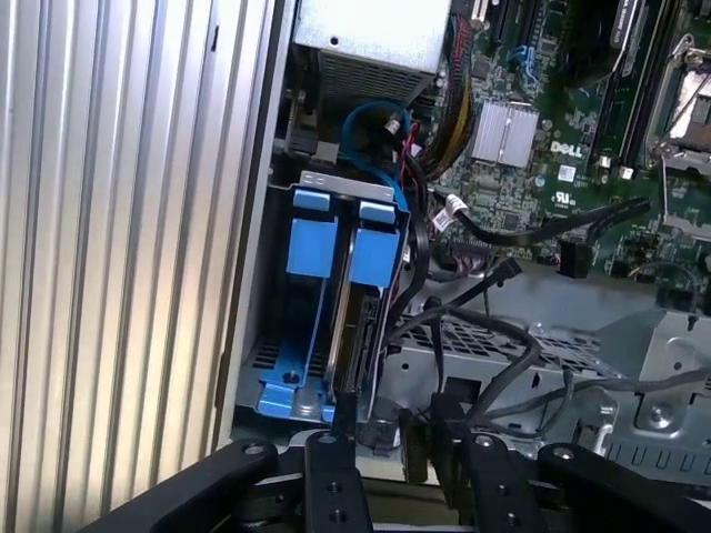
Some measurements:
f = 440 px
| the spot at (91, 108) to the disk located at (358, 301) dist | 11 inches |
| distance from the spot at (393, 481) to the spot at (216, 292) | 8 inches |
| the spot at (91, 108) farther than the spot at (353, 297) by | 4 inches |
